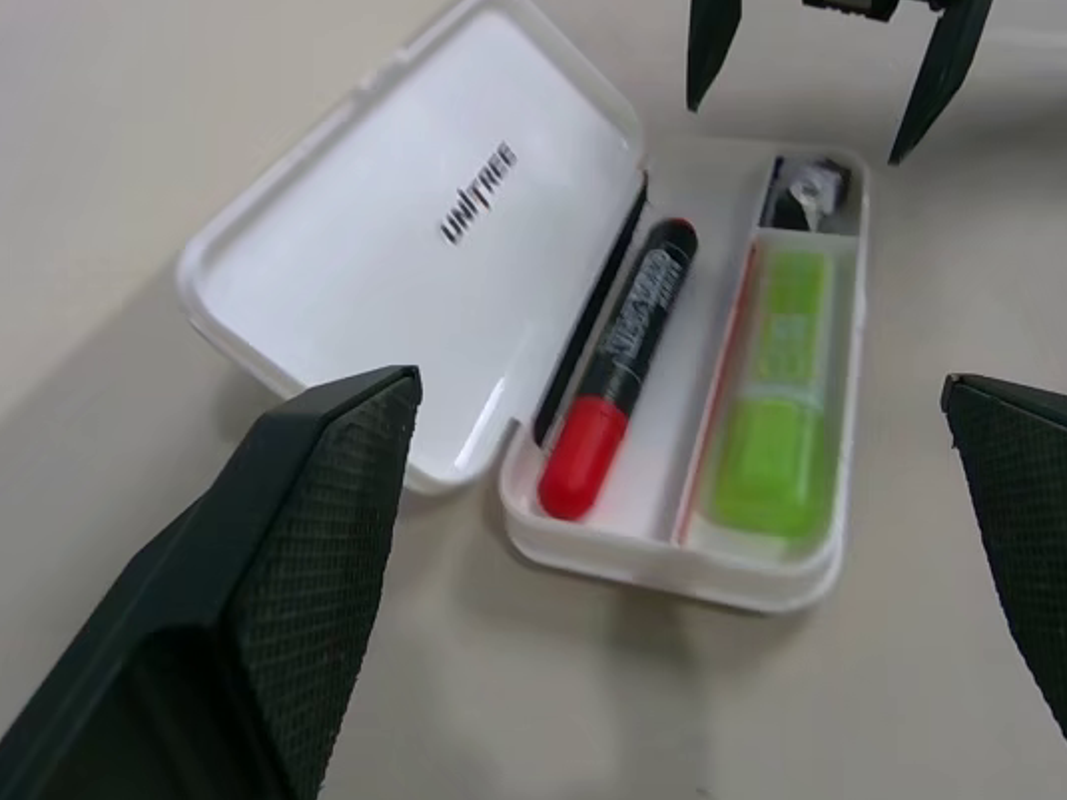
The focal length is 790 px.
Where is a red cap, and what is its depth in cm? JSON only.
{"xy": [595, 425], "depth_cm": 23.1}
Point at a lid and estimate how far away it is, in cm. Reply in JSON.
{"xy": [435, 230], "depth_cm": 25.1}
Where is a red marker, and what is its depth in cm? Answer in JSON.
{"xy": [617, 370], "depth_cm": 24.5}
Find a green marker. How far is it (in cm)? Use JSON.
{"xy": [772, 489], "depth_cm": 21.2}
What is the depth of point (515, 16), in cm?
29.9
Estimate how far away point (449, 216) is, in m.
0.256
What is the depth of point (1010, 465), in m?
0.088
